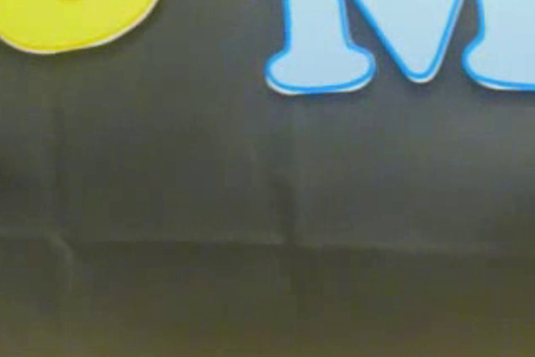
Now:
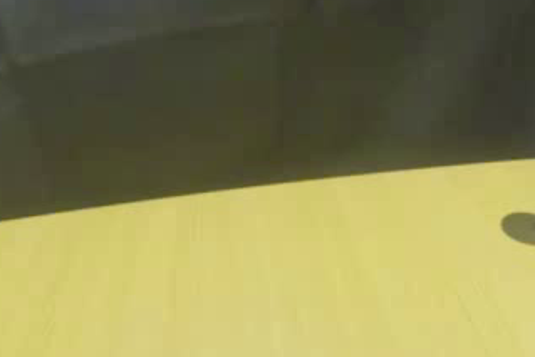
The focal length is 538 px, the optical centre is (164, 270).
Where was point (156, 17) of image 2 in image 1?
[470, 223]
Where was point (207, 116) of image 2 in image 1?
[487, 338]
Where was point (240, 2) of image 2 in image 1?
out of view
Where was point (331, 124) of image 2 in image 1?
out of view
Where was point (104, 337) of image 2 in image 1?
out of view
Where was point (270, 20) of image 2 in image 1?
out of view
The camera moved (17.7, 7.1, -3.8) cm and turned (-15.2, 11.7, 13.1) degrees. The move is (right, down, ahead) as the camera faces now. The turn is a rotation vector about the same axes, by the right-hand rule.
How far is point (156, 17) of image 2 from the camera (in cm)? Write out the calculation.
Same point in image 1: (470, 223)
Lens distortion: too large to triangulate
Estimated depth: about 51.4 cm
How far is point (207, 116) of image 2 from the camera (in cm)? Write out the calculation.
Same point in image 1: (487, 338)
Lens distortion: too large to triangulate
Estimated depth: about 57.3 cm
